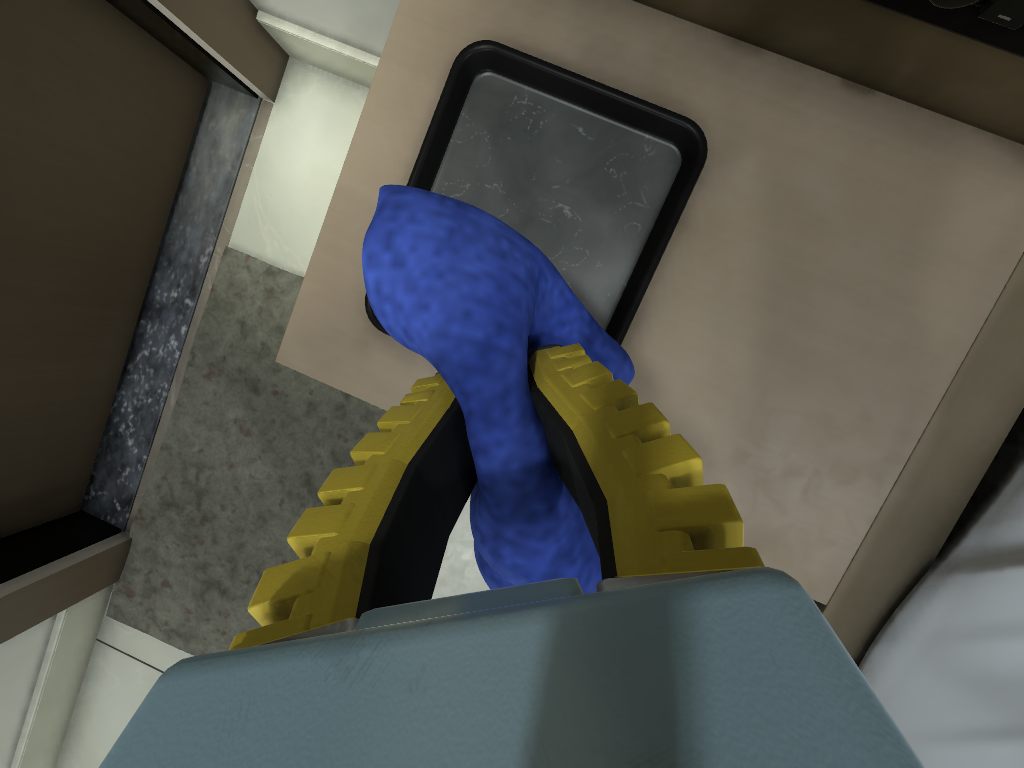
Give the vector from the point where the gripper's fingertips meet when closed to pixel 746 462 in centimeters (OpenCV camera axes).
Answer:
(19.3, 5.9, 20.1)

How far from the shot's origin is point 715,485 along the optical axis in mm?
69

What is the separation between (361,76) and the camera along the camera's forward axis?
0.640 meters

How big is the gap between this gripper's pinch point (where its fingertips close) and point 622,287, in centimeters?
23.1

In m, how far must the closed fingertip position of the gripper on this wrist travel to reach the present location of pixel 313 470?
0.700

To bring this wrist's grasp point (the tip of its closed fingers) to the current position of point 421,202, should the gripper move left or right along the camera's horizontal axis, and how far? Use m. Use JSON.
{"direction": "left", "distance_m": 0.024}

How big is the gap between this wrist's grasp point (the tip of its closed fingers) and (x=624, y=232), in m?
0.247

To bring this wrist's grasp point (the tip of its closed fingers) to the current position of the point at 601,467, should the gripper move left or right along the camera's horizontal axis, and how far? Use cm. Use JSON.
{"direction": "right", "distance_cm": 1.9}

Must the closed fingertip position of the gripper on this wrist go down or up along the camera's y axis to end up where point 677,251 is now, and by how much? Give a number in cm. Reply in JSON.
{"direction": "up", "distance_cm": 11.1}

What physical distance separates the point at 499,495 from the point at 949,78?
41.2cm

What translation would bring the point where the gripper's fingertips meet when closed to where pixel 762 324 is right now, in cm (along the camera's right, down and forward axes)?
(20.0, -5.2, 19.0)

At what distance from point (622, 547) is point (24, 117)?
2.673ft

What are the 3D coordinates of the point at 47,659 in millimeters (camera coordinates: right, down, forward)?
(-810, 481, 730)

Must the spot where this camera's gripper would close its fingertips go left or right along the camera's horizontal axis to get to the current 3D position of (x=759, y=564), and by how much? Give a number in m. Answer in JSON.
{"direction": "right", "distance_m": 0.035}

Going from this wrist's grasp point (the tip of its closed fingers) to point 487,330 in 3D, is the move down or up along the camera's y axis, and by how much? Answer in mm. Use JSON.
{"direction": "up", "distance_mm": 19}

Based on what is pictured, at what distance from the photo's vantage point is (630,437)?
0.281ft

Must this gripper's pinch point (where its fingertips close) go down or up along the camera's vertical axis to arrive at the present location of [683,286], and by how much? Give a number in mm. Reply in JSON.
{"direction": "up", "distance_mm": 83}

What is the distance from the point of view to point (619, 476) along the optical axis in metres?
0.077

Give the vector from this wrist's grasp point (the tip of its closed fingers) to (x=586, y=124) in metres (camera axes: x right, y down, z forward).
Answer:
(0.060, -0.209, 0.187)

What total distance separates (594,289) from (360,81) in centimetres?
59.7
